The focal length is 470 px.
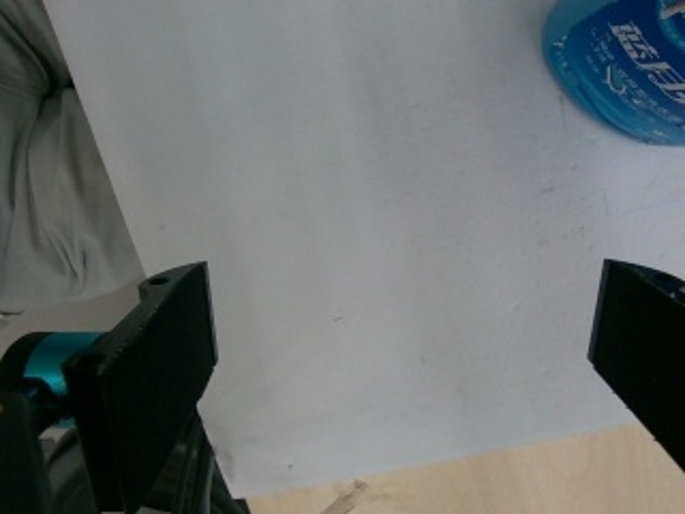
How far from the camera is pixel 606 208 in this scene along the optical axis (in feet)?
0.772

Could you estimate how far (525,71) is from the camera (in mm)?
225

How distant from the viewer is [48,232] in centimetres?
37.8

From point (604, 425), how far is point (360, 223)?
7.01 inches

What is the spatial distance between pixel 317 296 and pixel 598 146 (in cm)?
16.4

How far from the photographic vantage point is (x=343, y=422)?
271 mm

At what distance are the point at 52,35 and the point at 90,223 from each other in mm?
173

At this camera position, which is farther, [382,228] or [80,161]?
[80,161]

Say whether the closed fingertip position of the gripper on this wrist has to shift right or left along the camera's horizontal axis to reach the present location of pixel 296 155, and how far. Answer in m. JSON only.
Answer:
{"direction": "left", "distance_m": 0.035}

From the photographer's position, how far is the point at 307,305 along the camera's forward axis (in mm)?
259

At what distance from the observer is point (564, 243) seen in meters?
0.241

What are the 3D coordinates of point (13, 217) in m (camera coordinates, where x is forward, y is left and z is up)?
(0.373, 0.261, 0.032)

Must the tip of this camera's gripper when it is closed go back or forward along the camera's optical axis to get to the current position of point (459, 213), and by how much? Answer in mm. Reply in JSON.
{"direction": "forward", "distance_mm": 130}

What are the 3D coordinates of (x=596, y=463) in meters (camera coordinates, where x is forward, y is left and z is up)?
(0.277, -0.154, -0.125)

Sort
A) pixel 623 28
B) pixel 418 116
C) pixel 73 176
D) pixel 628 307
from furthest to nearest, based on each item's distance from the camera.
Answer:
pixel 73 176 > pixel 418 116 > pixel 623 28 > pixel 628 307

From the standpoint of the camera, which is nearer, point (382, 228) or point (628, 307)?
point (628, 307)

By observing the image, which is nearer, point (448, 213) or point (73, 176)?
point (448, 213)

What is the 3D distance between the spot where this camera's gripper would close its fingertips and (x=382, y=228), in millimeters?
137

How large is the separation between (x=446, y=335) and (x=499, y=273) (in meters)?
0.045

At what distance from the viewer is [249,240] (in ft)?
0.833

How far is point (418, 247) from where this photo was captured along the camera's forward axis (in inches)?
9.73

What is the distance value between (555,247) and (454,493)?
165 mm

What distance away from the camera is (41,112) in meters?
0.406

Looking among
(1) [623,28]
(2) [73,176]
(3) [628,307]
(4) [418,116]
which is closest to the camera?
(3) [628,307]

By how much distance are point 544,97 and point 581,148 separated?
0.104ft

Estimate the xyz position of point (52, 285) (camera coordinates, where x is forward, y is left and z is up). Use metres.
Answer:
(0.397, 0.245, -0.024)

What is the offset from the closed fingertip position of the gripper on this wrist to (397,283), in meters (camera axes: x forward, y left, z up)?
(0.140, -0.019, -0.008)
